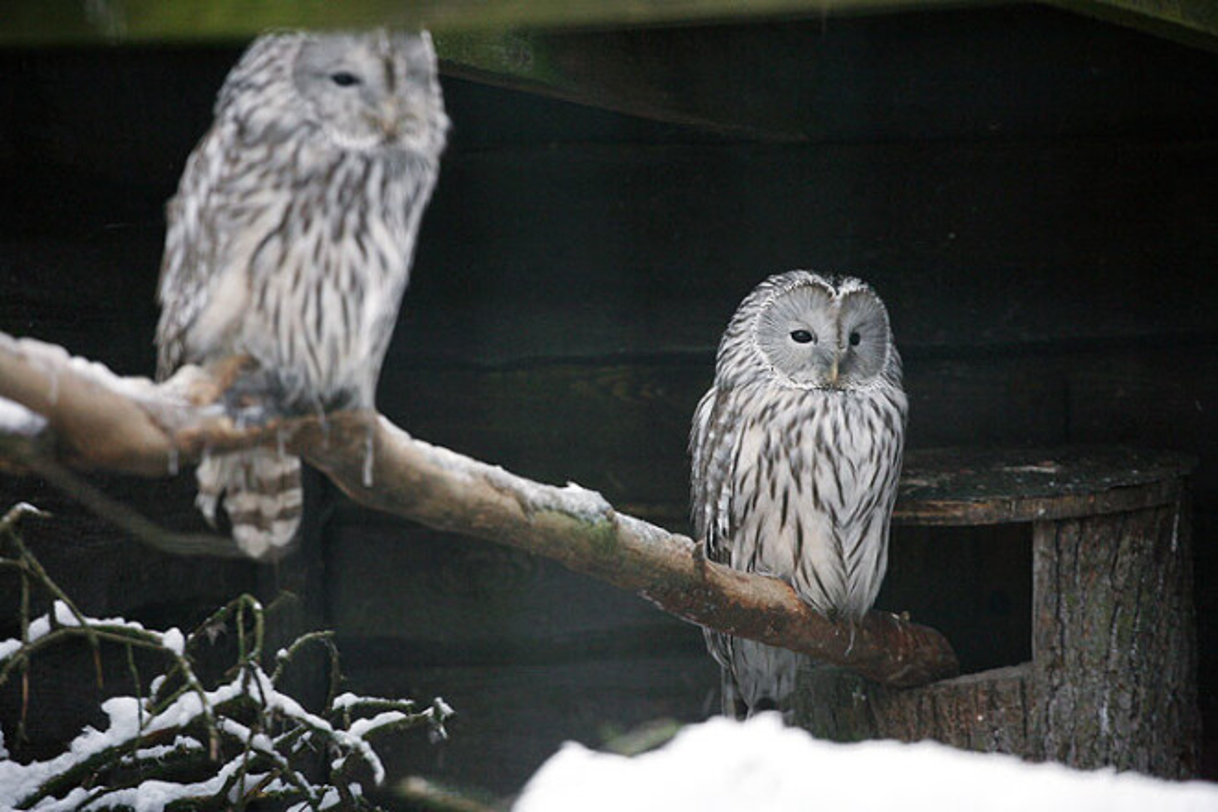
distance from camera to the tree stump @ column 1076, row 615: 2.32 metres
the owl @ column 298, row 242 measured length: 0.51 metres
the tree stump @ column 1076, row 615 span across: 0.49 metres
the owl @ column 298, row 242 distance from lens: 1.75 metres
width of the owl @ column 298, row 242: 0.24 metres
